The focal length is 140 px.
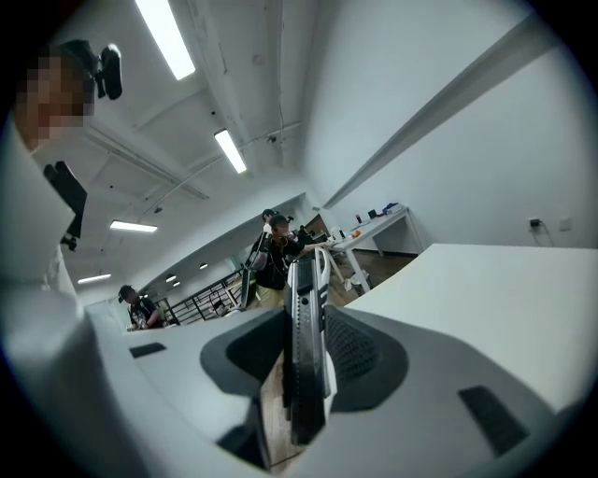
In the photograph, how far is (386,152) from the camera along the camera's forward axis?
141.7 cm

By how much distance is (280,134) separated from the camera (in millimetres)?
2689

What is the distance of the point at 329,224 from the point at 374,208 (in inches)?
86.18

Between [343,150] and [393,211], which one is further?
[343,150]

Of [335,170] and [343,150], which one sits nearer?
[343,150]

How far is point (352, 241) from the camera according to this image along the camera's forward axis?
145.3cm

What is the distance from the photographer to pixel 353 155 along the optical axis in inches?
70.94

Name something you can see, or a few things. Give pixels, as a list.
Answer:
- knife (306,345)

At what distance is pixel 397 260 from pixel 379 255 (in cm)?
57.3

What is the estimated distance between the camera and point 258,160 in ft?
11.440

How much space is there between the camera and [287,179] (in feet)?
13.694

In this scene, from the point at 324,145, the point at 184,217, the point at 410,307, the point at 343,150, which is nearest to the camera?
the point at 410,307

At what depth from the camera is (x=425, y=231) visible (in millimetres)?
1444

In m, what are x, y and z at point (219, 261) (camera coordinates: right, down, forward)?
(-3.178, 0.910, 4.841)

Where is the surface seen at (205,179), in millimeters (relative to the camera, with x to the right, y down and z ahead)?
(-2673, -1590, 3237)

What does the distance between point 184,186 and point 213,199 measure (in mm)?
1108

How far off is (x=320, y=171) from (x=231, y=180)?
2764mm

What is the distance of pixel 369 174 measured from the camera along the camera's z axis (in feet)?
6.241
